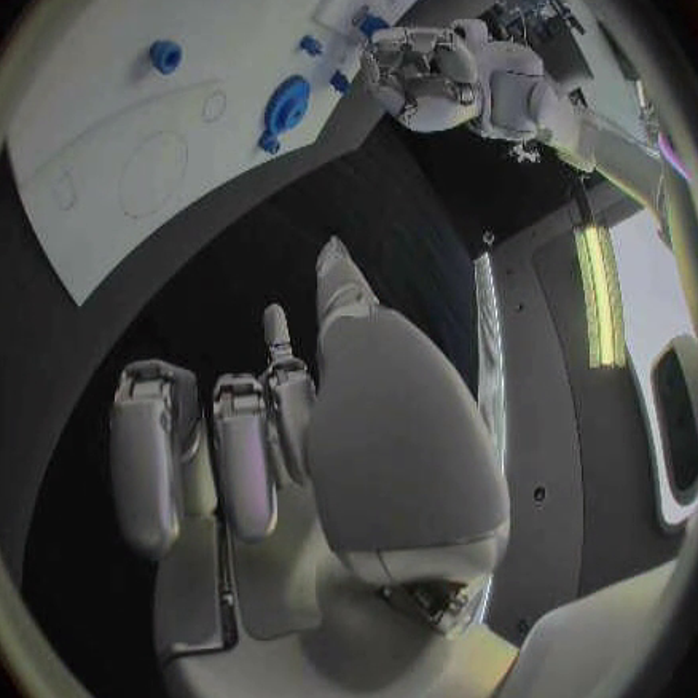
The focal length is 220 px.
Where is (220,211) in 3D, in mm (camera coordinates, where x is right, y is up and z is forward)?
(-172, 152, 238)

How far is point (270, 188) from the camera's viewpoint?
327mm

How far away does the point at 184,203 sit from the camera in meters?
0.151

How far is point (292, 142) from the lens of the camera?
0.257m

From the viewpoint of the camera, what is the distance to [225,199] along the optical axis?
0.762 ft

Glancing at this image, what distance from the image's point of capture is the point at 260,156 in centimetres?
21.6

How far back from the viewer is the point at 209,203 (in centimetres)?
20.6

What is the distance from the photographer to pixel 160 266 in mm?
184

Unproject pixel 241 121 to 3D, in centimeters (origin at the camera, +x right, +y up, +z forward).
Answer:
(-9.7, 17.1, 14.3)

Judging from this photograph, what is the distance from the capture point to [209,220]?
228mm

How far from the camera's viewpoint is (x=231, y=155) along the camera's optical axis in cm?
16.8

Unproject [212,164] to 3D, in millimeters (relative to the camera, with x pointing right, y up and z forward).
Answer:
(-128, 144, 153)
